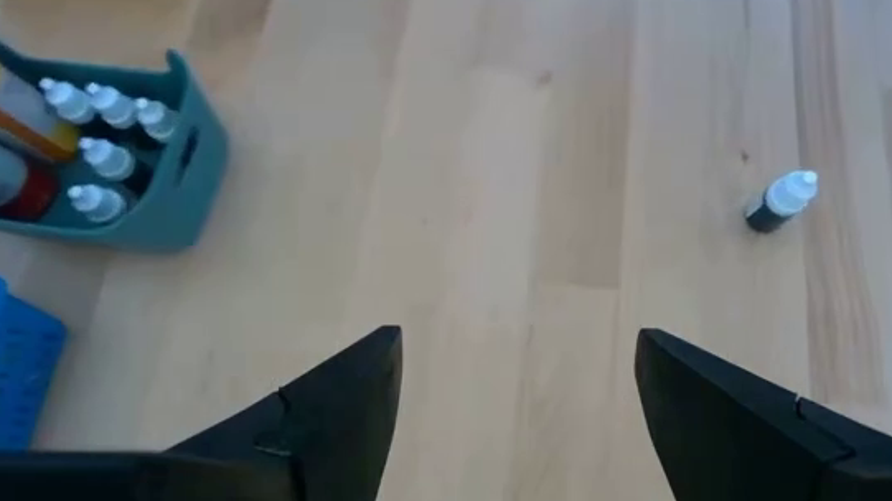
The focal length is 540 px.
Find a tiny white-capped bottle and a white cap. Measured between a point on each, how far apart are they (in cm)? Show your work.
Tiny white-capped bottle: at (98, 201), depth: about 26.5 cm
White cap: at (795, 188), depth: about 24.5 cm
Difference across the image: about 33.7 cm
Depth difference = 26.5 - 24.5 = 2.0 cm
Total distance = sqrt(difference across the image^2 + depth difference^2) = sqrt(33.7^2 + 2.0^2) = 33.8 cm
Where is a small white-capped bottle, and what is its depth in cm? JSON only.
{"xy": [70, 101], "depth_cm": 28.3}
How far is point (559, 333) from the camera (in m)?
0.271
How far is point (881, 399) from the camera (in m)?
0.253
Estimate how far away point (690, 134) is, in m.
0.302
